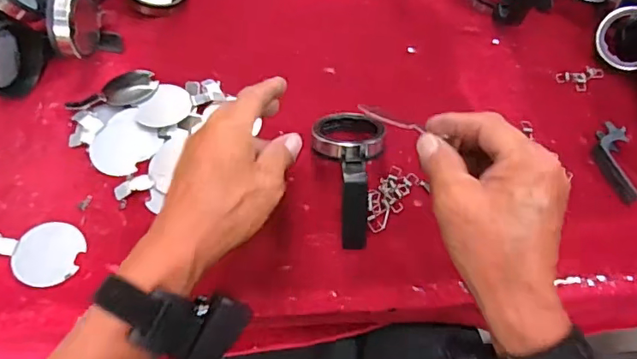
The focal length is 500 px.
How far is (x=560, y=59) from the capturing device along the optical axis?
543 mm

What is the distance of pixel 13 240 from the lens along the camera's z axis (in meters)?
0.43

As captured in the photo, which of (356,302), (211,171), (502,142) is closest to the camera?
(502,142)

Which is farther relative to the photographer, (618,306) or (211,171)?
(618,306)

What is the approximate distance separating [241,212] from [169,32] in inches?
11.80

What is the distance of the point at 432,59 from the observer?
54.5 centimetres

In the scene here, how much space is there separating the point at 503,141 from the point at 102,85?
0.39m

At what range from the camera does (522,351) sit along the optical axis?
0.27 meters

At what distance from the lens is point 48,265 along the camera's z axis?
421mm

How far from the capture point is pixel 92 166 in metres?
0.47

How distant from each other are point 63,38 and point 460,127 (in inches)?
14.17

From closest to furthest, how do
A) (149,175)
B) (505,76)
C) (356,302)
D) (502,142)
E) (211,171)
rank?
(502,142) < (211,171) < (356,302) < (149,175) < (505,76)

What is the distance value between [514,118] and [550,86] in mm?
64

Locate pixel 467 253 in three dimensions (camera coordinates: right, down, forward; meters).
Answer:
(0.086, 0.042, 0.285)

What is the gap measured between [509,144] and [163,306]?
230 millimetres

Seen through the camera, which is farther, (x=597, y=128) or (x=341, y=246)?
(x=597, y=128)

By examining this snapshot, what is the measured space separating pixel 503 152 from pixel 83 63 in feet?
1.37

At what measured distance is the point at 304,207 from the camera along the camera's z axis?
0.46 m

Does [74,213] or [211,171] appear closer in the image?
[211,171]

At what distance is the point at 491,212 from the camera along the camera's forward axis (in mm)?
284

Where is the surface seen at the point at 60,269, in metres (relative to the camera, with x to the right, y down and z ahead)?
(-0.207, 0.072, 0.421)

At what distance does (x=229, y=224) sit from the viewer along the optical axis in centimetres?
33.2

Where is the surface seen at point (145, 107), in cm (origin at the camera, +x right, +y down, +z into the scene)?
(-16.3, -6.9, 49.0)
